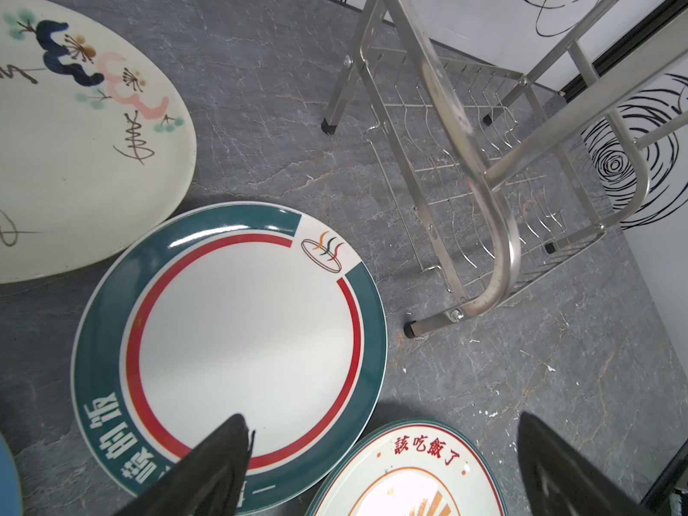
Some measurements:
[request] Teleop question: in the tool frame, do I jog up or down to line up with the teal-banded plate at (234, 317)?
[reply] Move the gripper down.
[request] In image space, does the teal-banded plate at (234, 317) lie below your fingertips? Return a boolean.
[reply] False.
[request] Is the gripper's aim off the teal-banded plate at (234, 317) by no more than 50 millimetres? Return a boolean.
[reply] false
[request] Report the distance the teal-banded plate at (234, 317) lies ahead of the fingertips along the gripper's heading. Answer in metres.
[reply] The teal-banded plate at (234, 317) is 0.119 metres ahead.
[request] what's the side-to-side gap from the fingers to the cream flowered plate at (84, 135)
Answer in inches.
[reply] 8.4 inches to the left, roughly.
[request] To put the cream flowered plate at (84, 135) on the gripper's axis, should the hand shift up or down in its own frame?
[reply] You'd move up.
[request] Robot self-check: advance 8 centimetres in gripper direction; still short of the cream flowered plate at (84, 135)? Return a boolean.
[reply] true
